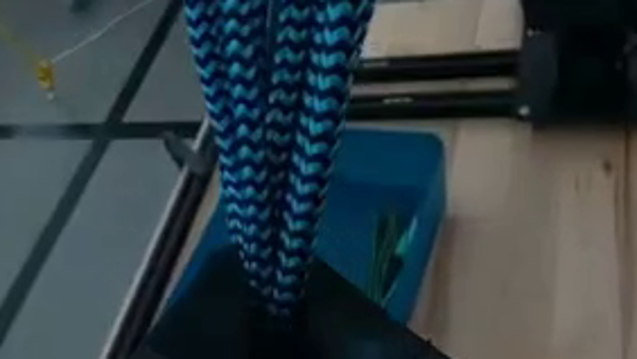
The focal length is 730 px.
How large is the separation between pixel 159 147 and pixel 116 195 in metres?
0.202

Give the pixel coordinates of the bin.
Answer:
[396,208]

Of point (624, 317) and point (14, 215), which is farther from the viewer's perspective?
point (14, 215)

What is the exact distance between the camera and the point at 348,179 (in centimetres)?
72.9

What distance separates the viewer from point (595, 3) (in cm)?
59.7

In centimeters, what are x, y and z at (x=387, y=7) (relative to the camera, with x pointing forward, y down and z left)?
(87.4, -20.1, -7.7)

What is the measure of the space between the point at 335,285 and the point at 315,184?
0.046 feet

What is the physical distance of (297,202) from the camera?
90 mm

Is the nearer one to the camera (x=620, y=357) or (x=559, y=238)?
(x=620, y=357)

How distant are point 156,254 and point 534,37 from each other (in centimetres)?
41.4

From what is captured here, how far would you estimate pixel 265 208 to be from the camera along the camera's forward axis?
9.1 centimetres

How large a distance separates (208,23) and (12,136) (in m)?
2.643

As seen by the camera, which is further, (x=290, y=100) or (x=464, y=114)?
(x=464, y=114)

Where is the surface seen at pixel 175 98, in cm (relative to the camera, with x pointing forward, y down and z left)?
(236.4, -26.7, 47.5)

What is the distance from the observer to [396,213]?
2.258ft

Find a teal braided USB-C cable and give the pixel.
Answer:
(283,25)

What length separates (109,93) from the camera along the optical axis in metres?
2.485

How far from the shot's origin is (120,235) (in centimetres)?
202.1

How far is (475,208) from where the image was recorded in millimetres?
665
